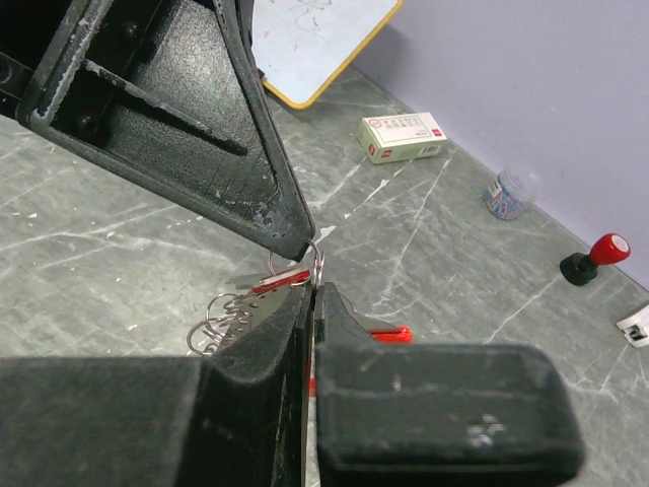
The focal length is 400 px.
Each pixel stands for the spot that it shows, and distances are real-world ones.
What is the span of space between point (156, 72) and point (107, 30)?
0.053 feet

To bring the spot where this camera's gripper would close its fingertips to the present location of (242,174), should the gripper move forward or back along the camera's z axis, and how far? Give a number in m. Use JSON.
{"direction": "back", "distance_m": 0.024}

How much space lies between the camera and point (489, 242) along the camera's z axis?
1.693ft

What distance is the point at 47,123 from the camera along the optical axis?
0.354ft

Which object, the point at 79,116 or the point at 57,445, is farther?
the point at 79,116

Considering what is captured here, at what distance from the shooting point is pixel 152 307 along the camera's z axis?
0.345 meters

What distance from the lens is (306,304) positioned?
0.379 ft

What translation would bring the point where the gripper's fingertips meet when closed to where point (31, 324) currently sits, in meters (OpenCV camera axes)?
(-0.234, 0.049, 0.161)

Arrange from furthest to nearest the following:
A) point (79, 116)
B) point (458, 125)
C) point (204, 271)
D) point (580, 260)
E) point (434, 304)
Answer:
point (458, 125) > point (580, 260) > point (434, 304) > point (204, 271) > point (79, 116)

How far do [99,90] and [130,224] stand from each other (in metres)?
0.294

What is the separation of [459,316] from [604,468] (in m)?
0.197

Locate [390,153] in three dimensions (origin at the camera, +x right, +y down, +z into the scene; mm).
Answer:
(77, -114, 523)

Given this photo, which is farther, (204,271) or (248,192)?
(204,271)

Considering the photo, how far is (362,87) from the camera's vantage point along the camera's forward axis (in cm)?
62.2

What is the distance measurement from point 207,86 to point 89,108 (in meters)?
0.035

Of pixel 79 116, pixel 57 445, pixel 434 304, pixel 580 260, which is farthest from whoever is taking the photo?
pixel 580 260

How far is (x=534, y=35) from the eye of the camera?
49.4 centimetres

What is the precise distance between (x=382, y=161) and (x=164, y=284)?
12.35 inches

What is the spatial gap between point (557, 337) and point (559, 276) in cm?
9.4

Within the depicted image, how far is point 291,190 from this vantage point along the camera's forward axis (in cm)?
12.5

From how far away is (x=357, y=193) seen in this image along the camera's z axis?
0.494m

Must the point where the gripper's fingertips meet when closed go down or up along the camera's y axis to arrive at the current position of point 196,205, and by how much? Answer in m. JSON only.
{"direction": "up", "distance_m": 0.028}

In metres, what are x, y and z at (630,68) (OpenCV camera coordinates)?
(0.342, -0.198, 0.453)

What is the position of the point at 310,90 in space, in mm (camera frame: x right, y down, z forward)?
(-27, -192, 509)

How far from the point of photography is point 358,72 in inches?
25.42

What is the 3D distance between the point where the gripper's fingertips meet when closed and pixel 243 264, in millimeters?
259

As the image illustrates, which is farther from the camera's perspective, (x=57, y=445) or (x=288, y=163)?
(x=288, y=163)
